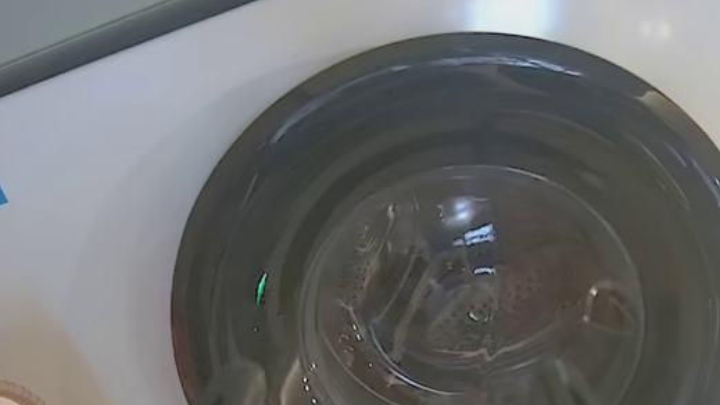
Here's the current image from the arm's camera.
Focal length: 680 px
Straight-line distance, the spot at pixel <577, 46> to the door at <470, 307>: 228 mm.
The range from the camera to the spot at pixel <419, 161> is 544 mm.
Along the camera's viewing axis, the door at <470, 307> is 584 mm out.
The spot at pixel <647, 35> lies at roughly 484 mm from the camera.
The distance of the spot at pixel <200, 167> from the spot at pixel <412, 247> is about 181 mm.
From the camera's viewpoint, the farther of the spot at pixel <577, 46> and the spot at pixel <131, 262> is the spot at pixel <131, 262>.
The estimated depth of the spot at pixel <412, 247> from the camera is 575 mm.
